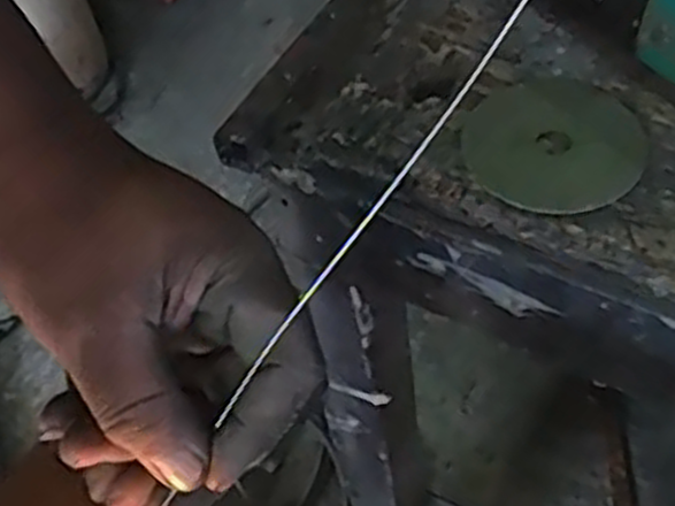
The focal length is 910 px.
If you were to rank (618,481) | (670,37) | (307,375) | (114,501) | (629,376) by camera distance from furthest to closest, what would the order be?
1. (618,481)
2. (629,376)
3. (670,37)
4. (114,501)
5. (307,375)

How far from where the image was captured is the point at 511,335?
436 millimetres

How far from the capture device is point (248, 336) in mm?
277

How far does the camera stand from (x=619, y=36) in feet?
1.34

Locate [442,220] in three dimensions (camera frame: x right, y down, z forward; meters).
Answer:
(0.047, -0.015, 0.404)

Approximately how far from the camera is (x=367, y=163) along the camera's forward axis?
41.3 cm

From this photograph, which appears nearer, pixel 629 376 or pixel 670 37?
pixel 670 37

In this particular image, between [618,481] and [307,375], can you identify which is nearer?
[307,375]

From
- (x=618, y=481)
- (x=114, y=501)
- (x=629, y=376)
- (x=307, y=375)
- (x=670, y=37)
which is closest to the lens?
(x=307, y=375)

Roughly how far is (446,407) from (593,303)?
0.74m

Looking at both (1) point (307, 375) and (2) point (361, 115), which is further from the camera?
(2) point (361, 115)

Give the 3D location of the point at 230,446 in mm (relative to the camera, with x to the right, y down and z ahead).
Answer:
(-31, 58, 277)

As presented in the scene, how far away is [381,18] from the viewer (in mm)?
469

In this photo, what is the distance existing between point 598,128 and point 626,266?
75 mm

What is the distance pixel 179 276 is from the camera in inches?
10.70

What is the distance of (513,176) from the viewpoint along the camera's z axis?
1.285 ft

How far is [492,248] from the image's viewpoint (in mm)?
397

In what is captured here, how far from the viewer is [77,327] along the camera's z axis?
267 millimetres

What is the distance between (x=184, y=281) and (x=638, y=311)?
19.9 centimetres

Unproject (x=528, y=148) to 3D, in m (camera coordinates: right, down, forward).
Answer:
(0.086, -0.047, 0.401)

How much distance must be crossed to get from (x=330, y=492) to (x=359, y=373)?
0.55 m

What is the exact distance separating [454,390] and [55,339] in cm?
88.5

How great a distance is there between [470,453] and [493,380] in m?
0.10
